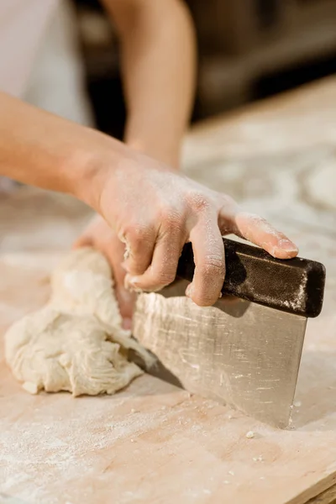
Give me the direct distance from the dough ball at 76,334 to the bench scraper at 235,331. Answer in centimeters. Reply in plain English. -> Going straight from the dough ball at 76,334 to the bench scraper at 235,331 covers 12.0 cm.
The dough ball: more than 30 cm from the lens or not? Write 1 for yes and 0 for no. -> 1
how far between the black handle at 266,278 and the surface at 18,110
Answer in centimeters. Reply in plain English. -> The segment joining the black handle at 266,278 and the surface at 18,110 has a length of 22.7 cm.
The black handle at 266,278 — depth in centimeters? Reply in plain English. -> The scene depth at the black handle at 266,278 is 61.3 cm.
The surface at 212,223 from the surface at 203,216, distance in centimeters? Reply in plain English. -> The segment joining the surface at 212,223 and the surface at 203,216 has a length of 0.8 cm.
Estimate depth: the bench scraper. Answer in centimeters. Reply in plain English. -> The range from the camera to the bench scraper is 64.6 cm.
